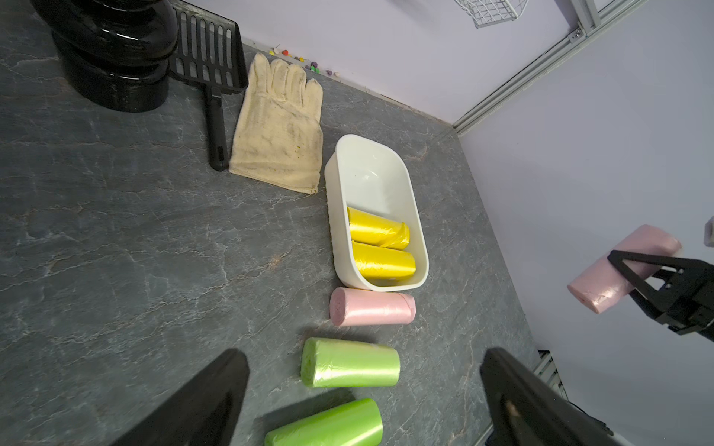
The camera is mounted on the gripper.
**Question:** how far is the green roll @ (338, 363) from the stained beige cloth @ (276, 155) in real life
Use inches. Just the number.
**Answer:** 11.3

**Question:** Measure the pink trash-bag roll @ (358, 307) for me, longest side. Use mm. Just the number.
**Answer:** 133

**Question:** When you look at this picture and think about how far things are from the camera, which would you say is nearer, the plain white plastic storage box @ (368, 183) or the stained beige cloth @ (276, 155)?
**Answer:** stained beige cloth

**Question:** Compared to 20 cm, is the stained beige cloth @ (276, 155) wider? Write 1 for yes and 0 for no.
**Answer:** 0

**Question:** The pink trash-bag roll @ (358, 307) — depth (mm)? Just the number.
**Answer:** 338

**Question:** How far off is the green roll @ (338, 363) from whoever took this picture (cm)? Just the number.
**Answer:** 29.8

